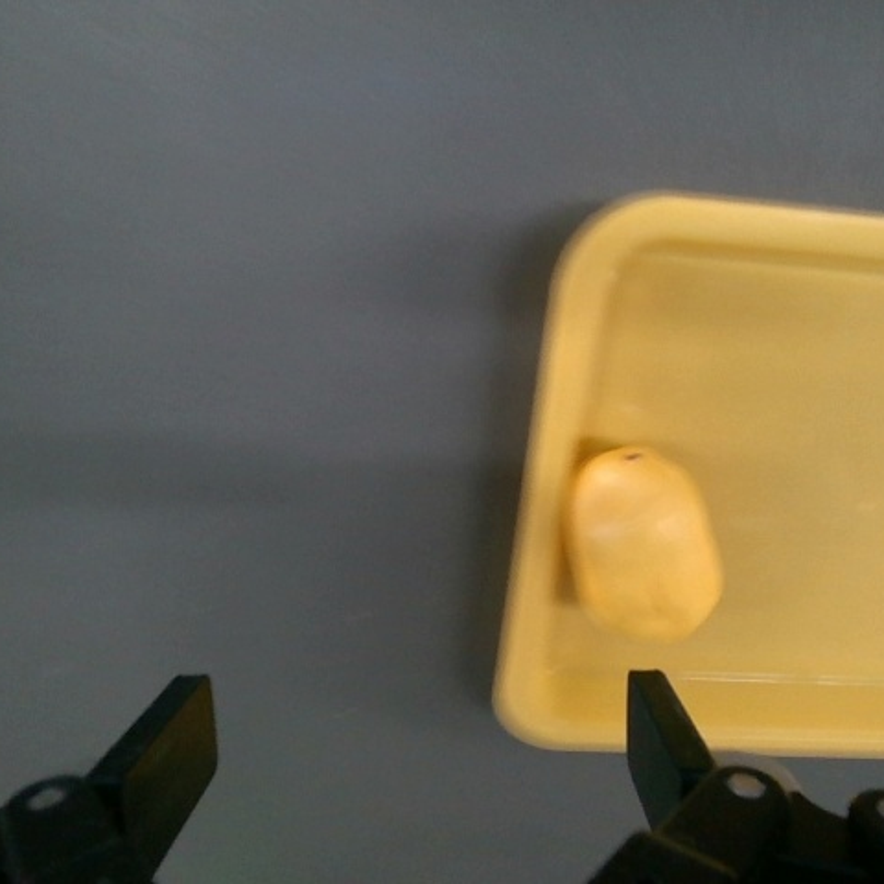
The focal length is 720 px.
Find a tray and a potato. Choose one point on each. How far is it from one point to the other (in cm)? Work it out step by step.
Tray: at (831, 352), depth: about 29.6 cm
Potato: at (641, 542), depth: about 27.7 cm
Offset in the image plane: about 11.4 cm
Depth offset = 29.6 - 27.7 = 1.9 cm
Distance = sqrt(offset in the image plane^2 + depth offset^2) = sqrt(11.4^2 + 1.9^2) = 11.6 cm
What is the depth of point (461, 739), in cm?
38.6
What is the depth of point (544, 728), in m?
0.348
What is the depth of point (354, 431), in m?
0.307
